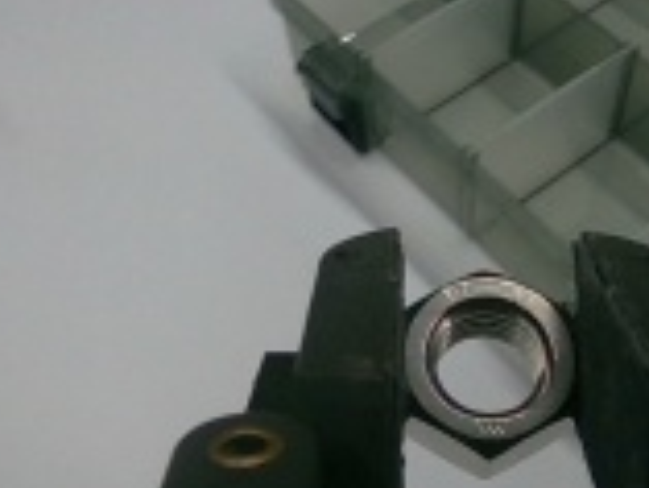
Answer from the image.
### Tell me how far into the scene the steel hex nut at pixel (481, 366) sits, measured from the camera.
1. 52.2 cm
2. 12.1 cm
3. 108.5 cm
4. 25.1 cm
4

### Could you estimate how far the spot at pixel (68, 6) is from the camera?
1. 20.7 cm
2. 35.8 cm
2

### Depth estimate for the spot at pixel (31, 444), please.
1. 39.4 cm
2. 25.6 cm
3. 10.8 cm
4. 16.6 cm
2

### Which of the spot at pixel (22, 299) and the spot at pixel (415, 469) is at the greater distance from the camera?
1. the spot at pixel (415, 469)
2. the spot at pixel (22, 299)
2

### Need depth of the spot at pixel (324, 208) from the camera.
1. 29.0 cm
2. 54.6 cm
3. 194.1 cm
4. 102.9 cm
1

